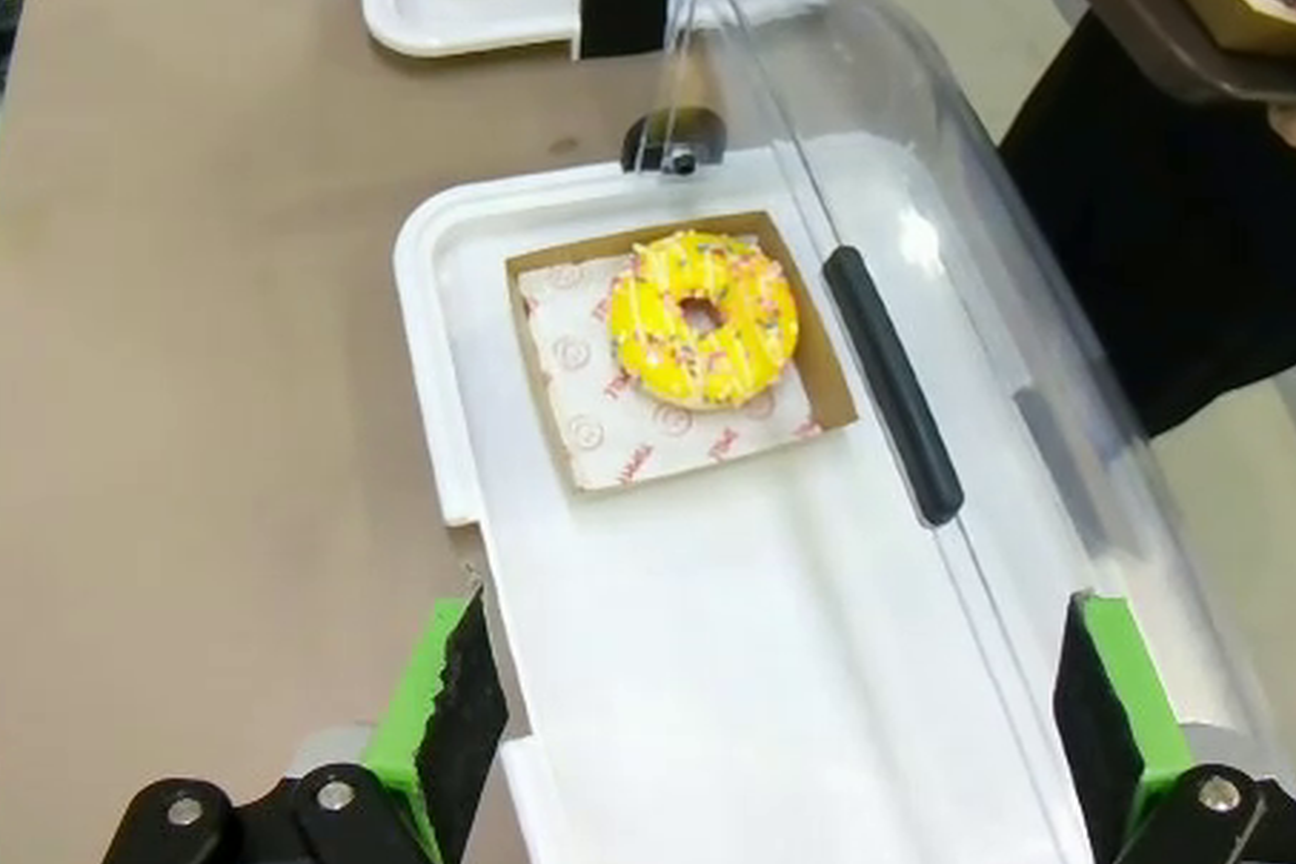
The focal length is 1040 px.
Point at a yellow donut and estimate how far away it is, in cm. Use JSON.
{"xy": [688, 367], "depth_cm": 49.0}
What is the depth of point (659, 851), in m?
0.398
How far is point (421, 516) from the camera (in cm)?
45.9
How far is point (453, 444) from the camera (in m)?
0.452
